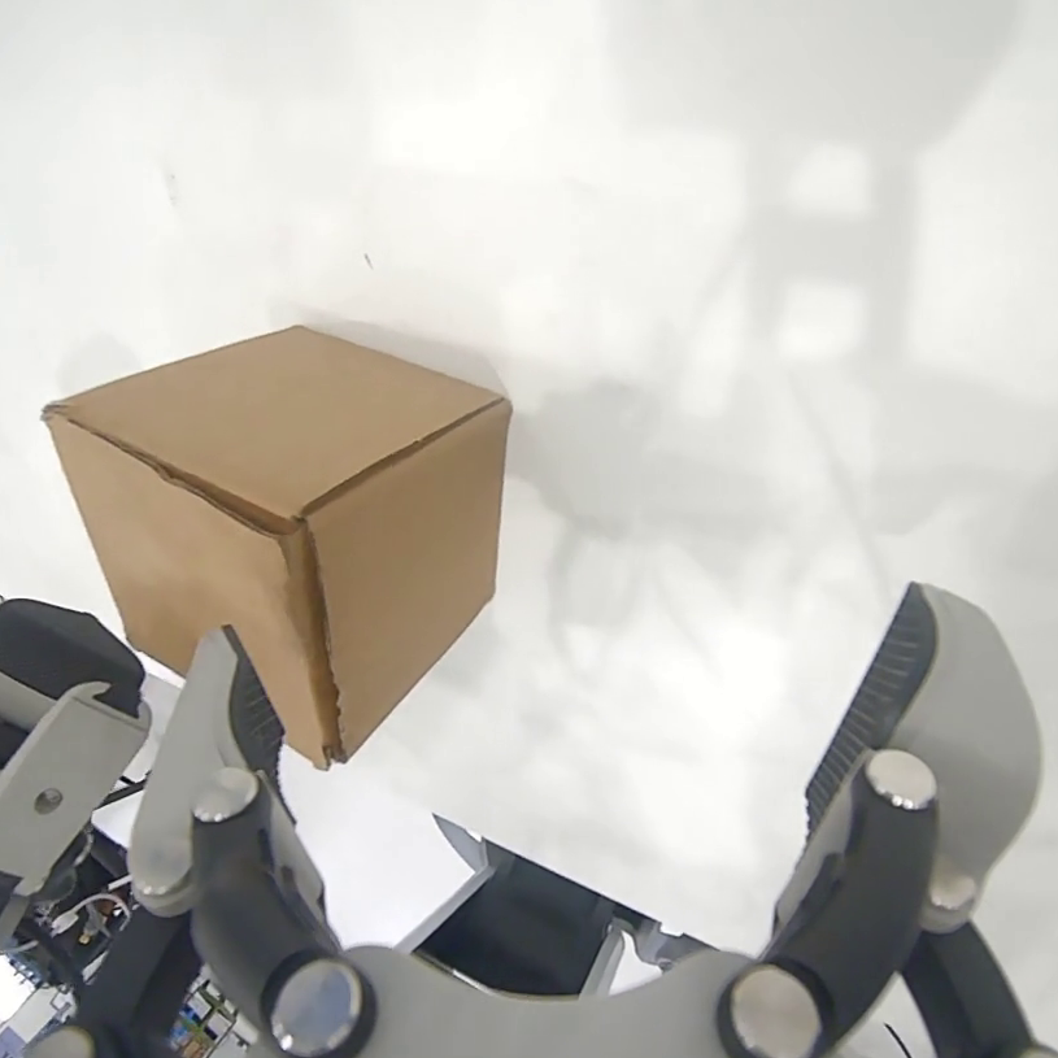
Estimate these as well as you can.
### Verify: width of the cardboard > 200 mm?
no

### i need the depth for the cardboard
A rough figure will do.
119 mm

